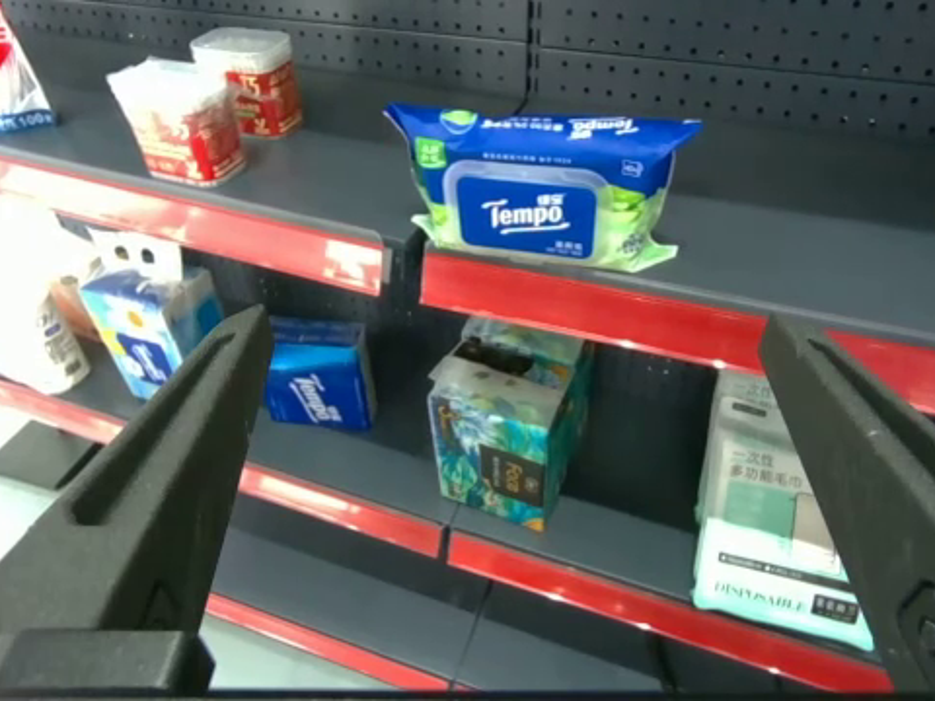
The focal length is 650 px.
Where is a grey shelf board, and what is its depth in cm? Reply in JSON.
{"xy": [353, 464], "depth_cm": 79.8}
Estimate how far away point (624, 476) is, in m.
0.80
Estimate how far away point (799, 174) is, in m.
0.56
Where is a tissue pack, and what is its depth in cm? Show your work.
Location: (320, 382)
Edge pixels: (318, 422), (327, 321)
Apparent span = sqrt((327 - 318)^2 + (422 - 321)^2) = 101 px
Physical span ≈ 13.1 cm
Depth = focal length * physical span / apparent span = 650 * 13.1 / 101 = 84.3 cm
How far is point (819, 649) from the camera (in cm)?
64.1
